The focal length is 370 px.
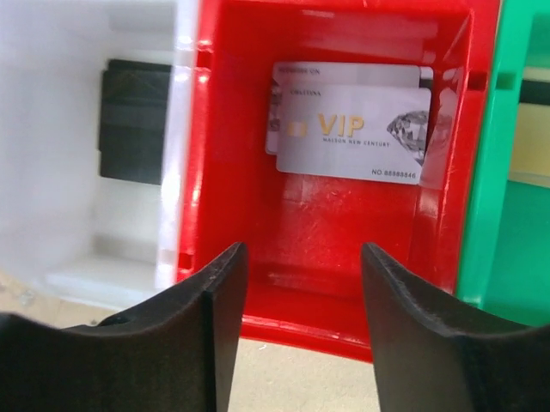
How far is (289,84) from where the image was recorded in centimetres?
22.9

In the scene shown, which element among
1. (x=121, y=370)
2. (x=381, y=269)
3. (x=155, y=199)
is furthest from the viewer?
(x=155, y=199)

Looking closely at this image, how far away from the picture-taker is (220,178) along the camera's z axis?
0.608 ft

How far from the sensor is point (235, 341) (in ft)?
0.40

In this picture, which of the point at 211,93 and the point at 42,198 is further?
the point at 42,198

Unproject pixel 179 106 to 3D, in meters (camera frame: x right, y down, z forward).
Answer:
(-0.042, -0.044, 0.171)

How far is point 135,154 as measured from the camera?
25.4 centimetres

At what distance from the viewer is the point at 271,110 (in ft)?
0.76

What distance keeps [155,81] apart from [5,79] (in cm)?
7.7

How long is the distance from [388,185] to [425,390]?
0.553 ft

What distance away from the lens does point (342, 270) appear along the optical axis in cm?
23.3

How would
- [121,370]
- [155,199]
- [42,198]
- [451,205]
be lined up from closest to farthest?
[121,370]
[451,205]
[42,198]
[155,199]

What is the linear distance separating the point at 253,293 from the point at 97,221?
0.430 ft

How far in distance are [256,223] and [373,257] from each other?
0.405ft

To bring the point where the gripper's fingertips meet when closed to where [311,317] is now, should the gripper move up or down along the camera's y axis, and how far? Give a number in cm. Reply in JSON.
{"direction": "down", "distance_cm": 4.4}

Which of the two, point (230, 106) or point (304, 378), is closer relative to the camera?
point (230, 106)

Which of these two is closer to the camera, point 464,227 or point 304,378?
point 464,227

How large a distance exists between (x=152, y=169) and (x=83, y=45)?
0.09 metres

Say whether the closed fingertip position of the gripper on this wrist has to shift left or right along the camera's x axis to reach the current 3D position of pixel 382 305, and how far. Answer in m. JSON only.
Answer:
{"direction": "right", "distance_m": 0.018}

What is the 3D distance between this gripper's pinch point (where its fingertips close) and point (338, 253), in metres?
0.09

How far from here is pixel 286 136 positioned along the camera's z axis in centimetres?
23.2

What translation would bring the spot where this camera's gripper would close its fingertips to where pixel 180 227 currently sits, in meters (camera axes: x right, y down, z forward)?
(-0.055, -0.008, 0.026)

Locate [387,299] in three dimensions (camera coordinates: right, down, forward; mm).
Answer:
(29, 24, 94)

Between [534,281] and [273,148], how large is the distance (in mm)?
174

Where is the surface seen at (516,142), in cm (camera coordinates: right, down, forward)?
(13.6, -3.6, 19.7)

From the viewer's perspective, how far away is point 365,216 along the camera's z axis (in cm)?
22.7

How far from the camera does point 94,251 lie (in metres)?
0.28
